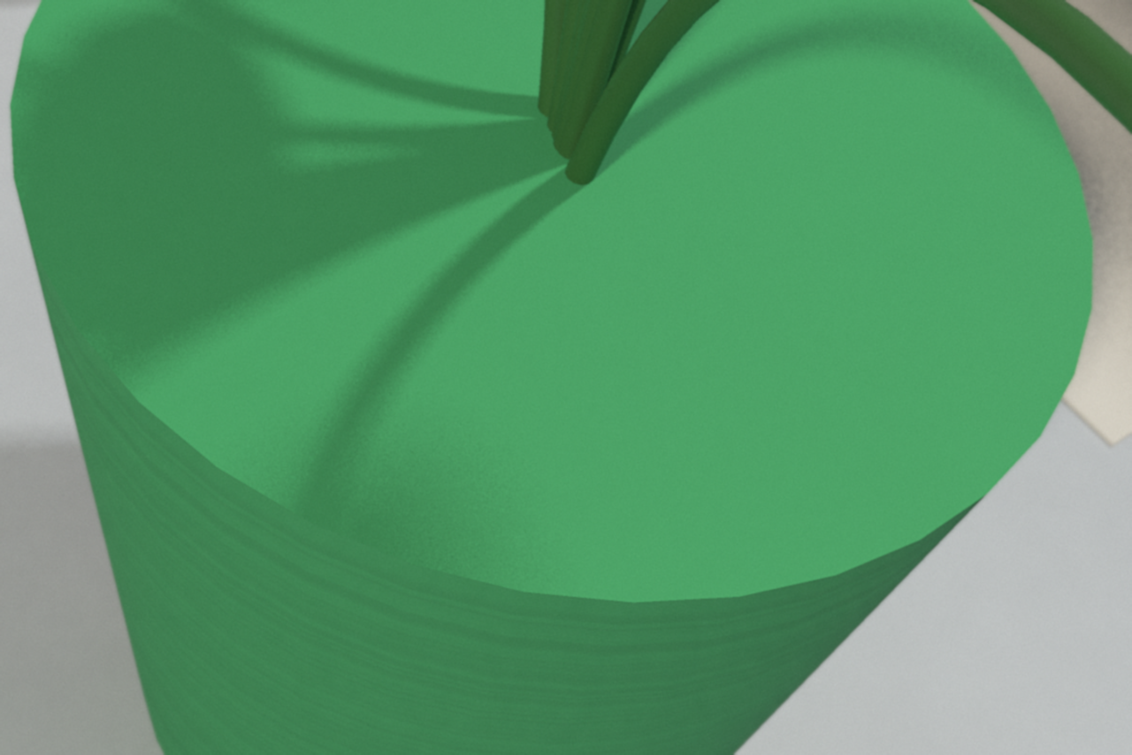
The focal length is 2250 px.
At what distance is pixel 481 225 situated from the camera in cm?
28.3

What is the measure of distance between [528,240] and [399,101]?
0.028 metres

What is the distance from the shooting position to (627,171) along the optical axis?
294mm

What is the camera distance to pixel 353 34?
0.301m

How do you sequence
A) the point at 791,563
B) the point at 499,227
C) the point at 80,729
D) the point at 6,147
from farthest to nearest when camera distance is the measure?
the point at 6,147, the point at 80,729, the point at 499,227, the point at 791,563

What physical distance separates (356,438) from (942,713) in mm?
182

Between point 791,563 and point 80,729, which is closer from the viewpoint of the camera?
point 791,563

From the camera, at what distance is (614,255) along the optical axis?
28.5cm

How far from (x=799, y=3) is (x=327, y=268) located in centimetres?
8.8

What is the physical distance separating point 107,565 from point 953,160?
0.558 ft

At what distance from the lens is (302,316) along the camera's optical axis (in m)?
0.269

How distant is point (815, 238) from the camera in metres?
0.293

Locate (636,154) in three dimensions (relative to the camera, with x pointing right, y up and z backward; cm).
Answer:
(0.9, 2.9, -29.7)

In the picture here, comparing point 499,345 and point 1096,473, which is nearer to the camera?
point 499,345

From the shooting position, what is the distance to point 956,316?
0.289m

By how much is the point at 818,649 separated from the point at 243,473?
0.274ft

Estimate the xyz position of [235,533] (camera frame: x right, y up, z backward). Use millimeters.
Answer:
(-39, -18, -264)

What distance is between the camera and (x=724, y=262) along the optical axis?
11.32 inches

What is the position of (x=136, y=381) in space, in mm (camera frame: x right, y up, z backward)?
(-49, 0, -258)

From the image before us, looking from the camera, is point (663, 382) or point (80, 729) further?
point (80, 729)

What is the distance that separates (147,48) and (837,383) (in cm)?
9.9

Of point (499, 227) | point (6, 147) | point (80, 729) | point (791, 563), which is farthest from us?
point (6, 147)

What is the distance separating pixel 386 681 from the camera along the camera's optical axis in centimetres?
28.0
